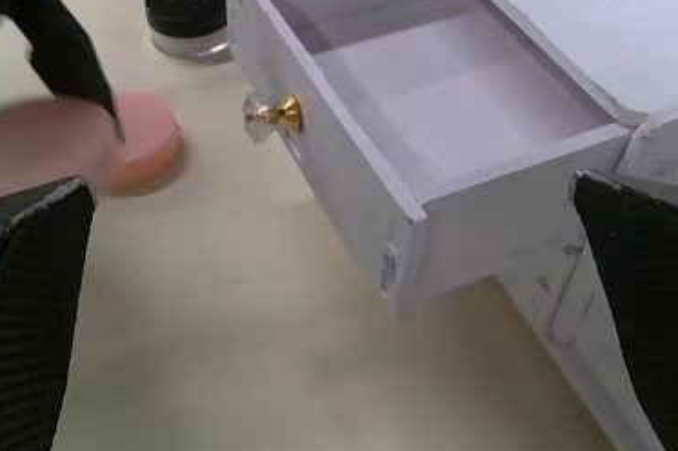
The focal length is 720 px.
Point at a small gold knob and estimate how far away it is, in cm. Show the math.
Position in the image: (264, 119)
Edge pixels: (244, 118), (300, 118)
Apparent size = 300 - 244 = 56 px
True size ≈ 1.9 cm
Depth = focal length * true size / apparent size = 720 * 1.9 / 56 = 24.4 cm
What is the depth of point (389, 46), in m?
0.292
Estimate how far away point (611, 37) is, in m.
0.223
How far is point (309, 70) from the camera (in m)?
0.220
